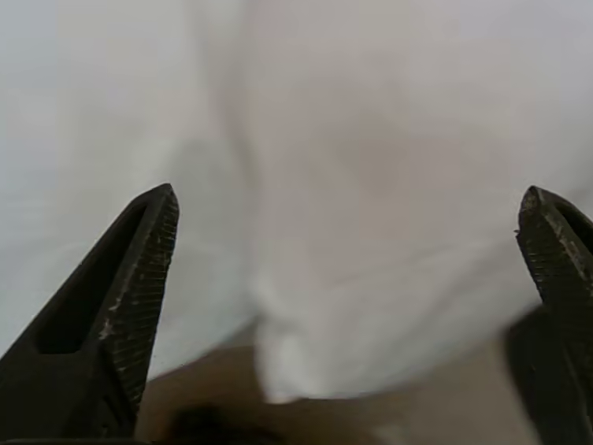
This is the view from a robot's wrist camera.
how far away is the spot at (225,311) from the camera in this shot
Answer in a sentence. -> That's 0.304 m.
What's the camera's distance to the spot at (226,76)? Tell me briefly. -> 0.237 m.
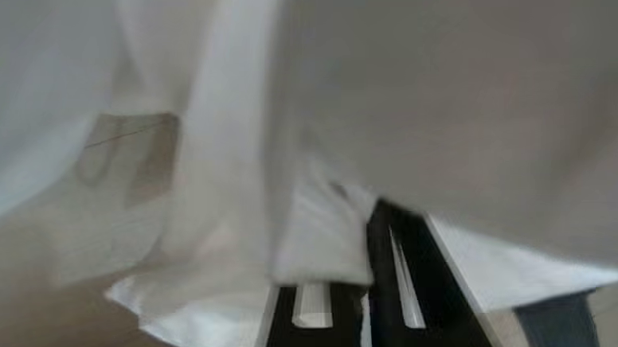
how far away is the spot at (560,317) from the camera in this shot
Answer in a sentence. -> That's 0.627 m.
What's the camera's distance to the spot at (88,262)? Tell me briefly. -> 0.570 m.
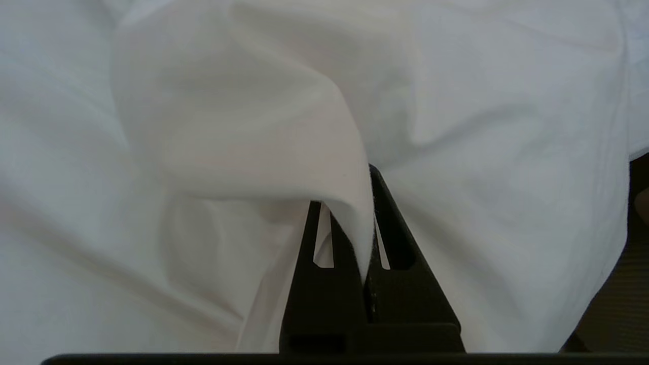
how far away is the spot at (75,197) from the camera in this shot
Answer in a sentence. -> That's 0.174 m.
What's the camera's distance to the spot at (35,24)? Tell me briefly. -> 0.194 m.
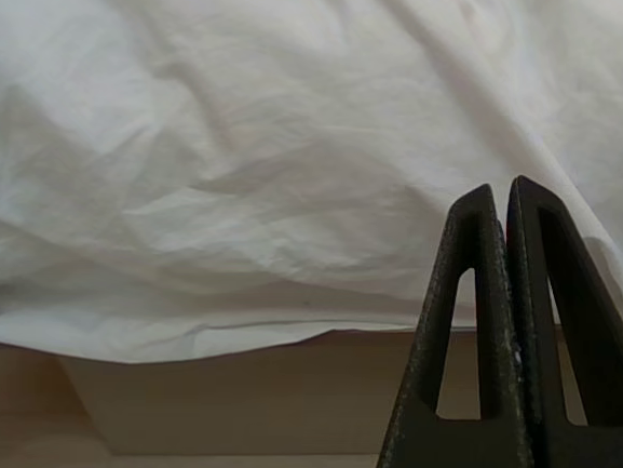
how far away is the spot at (558,134) from the camera in this shot
Answer in a sentence. -> That's 0.419 m.
What's the camera's distance to the spot at (598,137)? Tell me briefly. -> 0.412 m.
